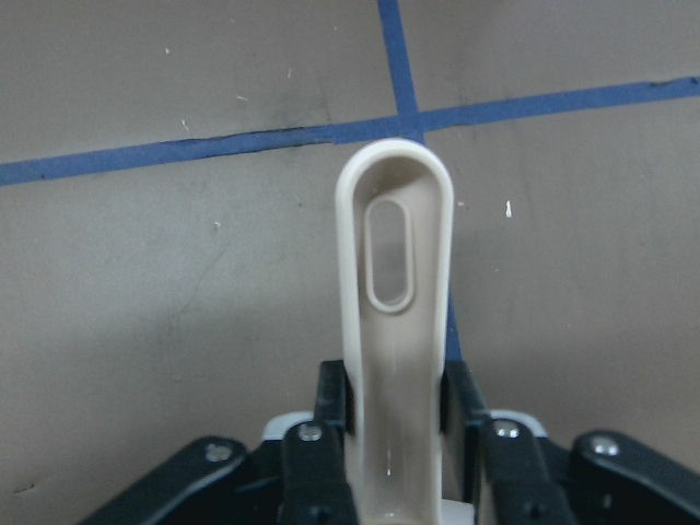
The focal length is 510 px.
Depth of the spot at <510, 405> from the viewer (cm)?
Close to 23.6 cm.
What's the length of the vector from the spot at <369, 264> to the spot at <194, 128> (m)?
Close to 0.127 m.
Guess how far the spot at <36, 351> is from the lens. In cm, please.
Close to 22.4 cm.
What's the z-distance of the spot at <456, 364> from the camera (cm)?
About 15.0 cm from the camera.
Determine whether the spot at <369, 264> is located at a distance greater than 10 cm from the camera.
Yep.
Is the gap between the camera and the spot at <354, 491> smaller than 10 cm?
Nope.
